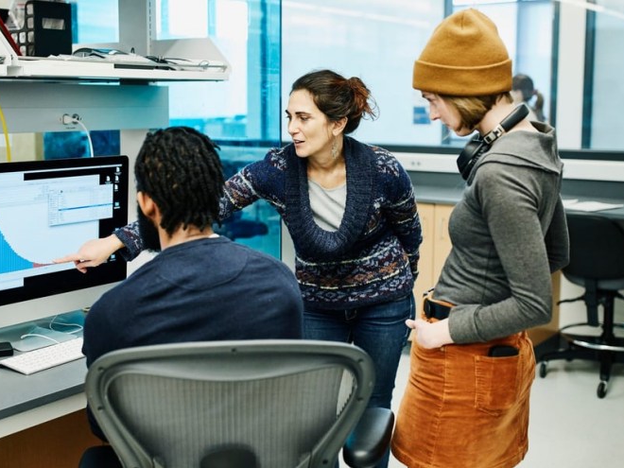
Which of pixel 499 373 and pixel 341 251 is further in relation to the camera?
pixel 341 251

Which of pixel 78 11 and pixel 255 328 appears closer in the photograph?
pixel 255 328

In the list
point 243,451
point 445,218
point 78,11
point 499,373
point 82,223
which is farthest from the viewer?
point 445,218

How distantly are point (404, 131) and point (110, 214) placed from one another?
3513 millimetres

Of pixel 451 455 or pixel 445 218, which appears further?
pixel 445 218

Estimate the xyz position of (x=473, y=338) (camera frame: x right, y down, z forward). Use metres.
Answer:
(0.30, 0.19, 1.67)

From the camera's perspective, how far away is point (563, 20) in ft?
15.4

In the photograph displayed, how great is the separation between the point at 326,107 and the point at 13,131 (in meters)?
0.84

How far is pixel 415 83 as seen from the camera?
176cm

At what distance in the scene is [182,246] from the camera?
1422 mm

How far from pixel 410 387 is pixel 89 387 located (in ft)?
2.58

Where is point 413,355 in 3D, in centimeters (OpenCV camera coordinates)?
(21, 25, 182)

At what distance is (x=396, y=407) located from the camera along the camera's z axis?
12.2 ft

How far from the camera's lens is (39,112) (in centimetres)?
240

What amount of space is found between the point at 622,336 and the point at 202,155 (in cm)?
345

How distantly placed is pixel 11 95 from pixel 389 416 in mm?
1341

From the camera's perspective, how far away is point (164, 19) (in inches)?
128

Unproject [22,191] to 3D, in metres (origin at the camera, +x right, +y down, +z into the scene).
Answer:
(-0.66, -0.10, 1.98)

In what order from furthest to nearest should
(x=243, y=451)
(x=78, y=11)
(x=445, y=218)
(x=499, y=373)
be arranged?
(x=445, y=218)
(x=78, y=11)
(x=499, y=373)
(x=243, y=451)

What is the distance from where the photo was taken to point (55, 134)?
11.5 ft

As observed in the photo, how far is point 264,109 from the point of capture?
322cm

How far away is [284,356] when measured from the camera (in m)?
1.23

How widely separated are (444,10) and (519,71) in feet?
1.92
